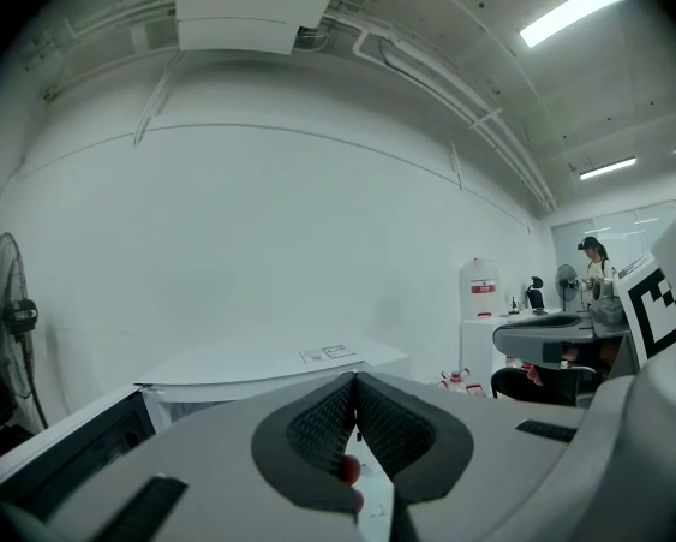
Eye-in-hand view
Operator: Tell me the distance between the microwave @ (279, 364) and the point at (396, 246). Answer in a sentence.
Robot: It's about 101.4 centimeters.
Operator: how far away is the point at (396, 246) from the camera in this shot
Tell me briefly.
Robot: About 110.8 centimeters from the camera.
Operator: please estimate depth for the microwave @ (279, 364)
Tell me briefly.
Robot: Roughly 26.0 centimeters.
Operator: So how far away from us is the point at (210, 266) in this picture? Answer in a sentence.
Robot: Its depth is about 73.7 centimeters.
Operator: Which is farther out, the point at (422, 410) or the point at (491, 371)? Answer in a sentence.
Robot: The farther one is the point at (491, 371).
Operator: What depth would a depth sensor at the camera report for the point at (301, 227)? Answer in a sentence.
Robot: I'd estimate 91.1 centimeters.
Operator: what is distance between the point at (442, 260) and the point at (210, 266)
Answer in a sentence.
Robot: They're about 146.1 centimeters apart.
